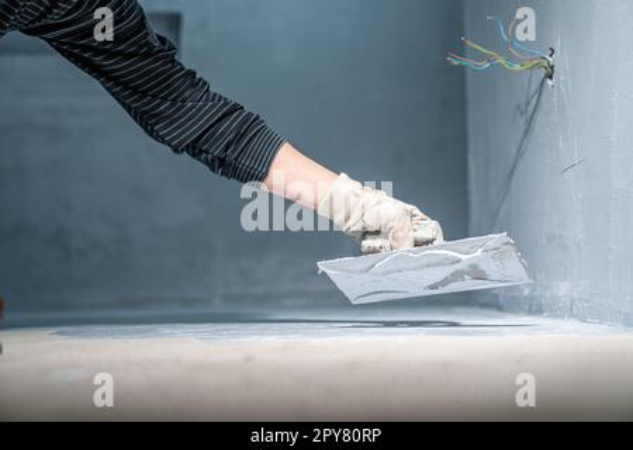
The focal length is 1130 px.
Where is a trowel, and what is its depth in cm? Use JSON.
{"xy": [429, 270], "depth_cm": 136.2}
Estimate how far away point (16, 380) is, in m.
1.125
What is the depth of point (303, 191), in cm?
144.2
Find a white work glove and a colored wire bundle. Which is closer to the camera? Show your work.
White work glove: pixel (377, 218), depth ≈ 143.2 cm
Colored wire bundle: pixel (505, 61), depth ≈ 181.2 cm
Comparison: 143.2 < 181.2
Closer to the camera: white work glove
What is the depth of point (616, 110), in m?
1.422
